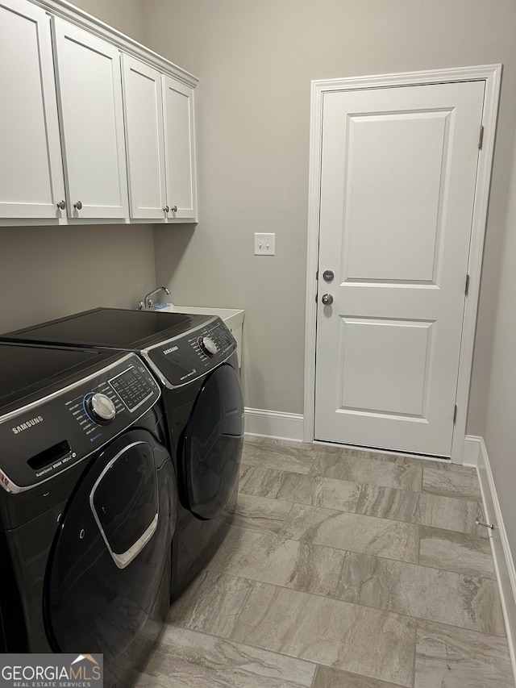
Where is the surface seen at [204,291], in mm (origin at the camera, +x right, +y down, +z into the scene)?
(-331, -324, 3172)

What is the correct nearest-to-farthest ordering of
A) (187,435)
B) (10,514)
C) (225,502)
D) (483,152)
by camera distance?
(10,514) < (187,435) < (225,502) < (483,152)

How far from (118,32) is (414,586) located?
251 cm

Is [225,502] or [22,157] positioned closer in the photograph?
[22,157]

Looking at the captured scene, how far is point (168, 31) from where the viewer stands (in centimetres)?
290

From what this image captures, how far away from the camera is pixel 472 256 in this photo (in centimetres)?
265

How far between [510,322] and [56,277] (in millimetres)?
2015

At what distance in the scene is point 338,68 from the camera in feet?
8.70

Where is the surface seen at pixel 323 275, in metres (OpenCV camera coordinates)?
(0.37, -0.39, 2.91)

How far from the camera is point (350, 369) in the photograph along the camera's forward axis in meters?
2.99

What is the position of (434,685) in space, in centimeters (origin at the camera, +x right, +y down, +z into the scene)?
(53, 102, 153)

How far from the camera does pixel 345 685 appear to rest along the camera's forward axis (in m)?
1.54

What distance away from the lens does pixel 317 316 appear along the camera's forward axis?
9.77ft

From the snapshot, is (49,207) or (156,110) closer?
(49,207)

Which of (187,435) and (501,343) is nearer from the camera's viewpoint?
(187,435)

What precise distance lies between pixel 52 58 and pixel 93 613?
1.79 meters

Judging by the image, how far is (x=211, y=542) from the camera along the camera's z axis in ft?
6.73

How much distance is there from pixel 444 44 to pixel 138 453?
2.39m

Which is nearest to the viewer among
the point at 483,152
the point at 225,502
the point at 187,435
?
the point at 187,435

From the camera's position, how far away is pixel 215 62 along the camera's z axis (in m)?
2.85

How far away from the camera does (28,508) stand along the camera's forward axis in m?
1.04

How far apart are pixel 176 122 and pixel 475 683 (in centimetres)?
273

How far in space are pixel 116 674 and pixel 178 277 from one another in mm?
2235
